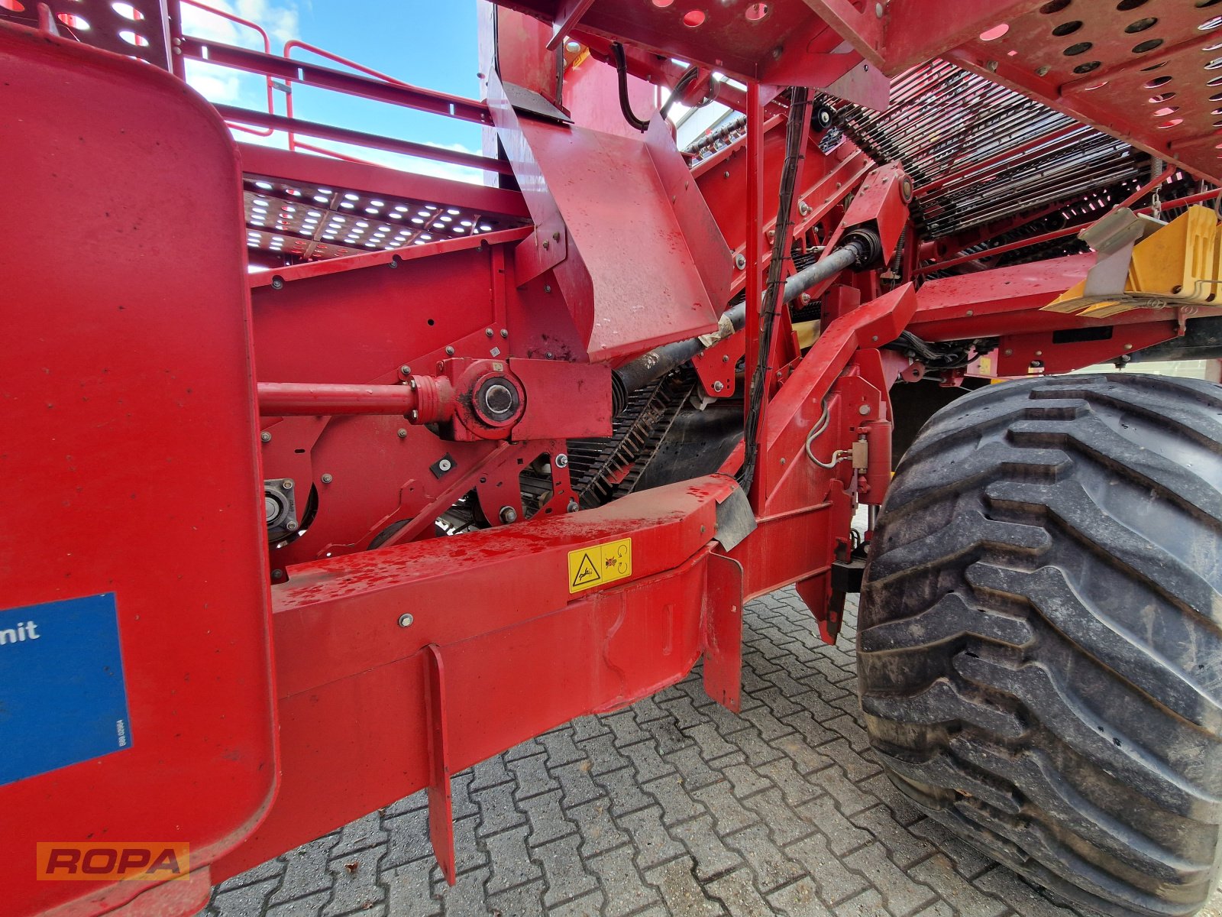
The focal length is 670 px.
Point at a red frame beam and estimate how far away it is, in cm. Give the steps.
Location: (335, 79)
Edge pixels: (181, 46), (489, 116)
Apparent size = √((489 - 181)² + (116 - 46)²) = 316 px
Real size ≈ 82.1 cm
Distance from the camera = focal length · real size / apparent size = 670 · 82.1 / 316 = 174.1 cm
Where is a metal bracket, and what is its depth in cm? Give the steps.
Location: (439, 768)
Edge pixels: (431, 643), (446, 880)
Apparent size = √((446 - 431)² + (880 - 643)²) = 237 px
Real size ≈ 40.5 cm
Distance from the camera = focal length · real size / apparent size = 670 · 40.5 / 237 = 114.5 cm
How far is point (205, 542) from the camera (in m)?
0.835
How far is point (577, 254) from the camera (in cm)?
134.7
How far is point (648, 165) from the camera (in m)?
1.575
